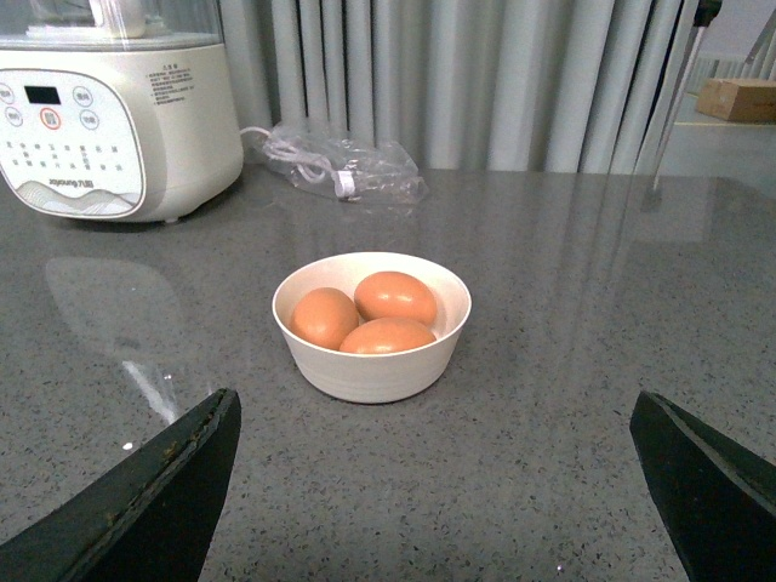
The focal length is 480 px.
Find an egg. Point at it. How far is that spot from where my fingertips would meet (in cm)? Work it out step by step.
Where the fingertips would meet: at (426, 405), depth ≈ 10.0 cm
Egg: at (389, 294), depth ≈ 31.1 cm
Ahead = object depth − fingertip depth = 31.1 − 10.0 = 21.1 cm
Right of the fingertips ≈ -0.7 cm
Down from the fingertips ≈ -2.4 cm
Total distance = √(ahead² + right² + down²) = √(21.1² + (-0.7)² + (-2.4)²) = 21.2 cm
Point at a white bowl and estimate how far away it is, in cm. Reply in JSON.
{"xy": [372, 378], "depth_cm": 25.6}
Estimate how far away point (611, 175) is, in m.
0.673
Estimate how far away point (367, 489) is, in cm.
23.0
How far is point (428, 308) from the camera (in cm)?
31.1
